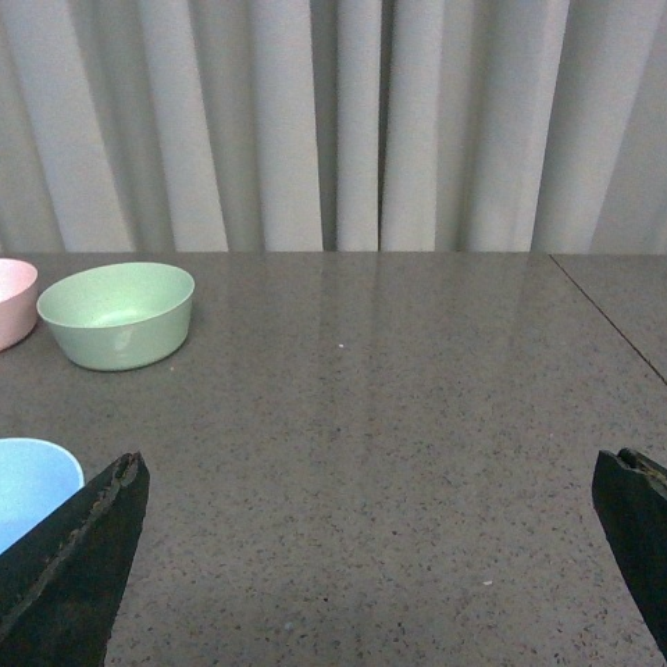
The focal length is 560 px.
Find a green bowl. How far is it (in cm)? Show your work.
Location: (113, 330)
Endpoints: (42, 316), (189, 316)
Size in pixels = 189 - 42 = 147 px
Physical size ≈ 10.8 cm
Distance from the camera = focal length · physical size / size in pixels = 560 · 10.8 / 147 = 41.1 cm
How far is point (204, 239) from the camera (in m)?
0.627
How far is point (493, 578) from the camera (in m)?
0.255
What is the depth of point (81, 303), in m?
0.461
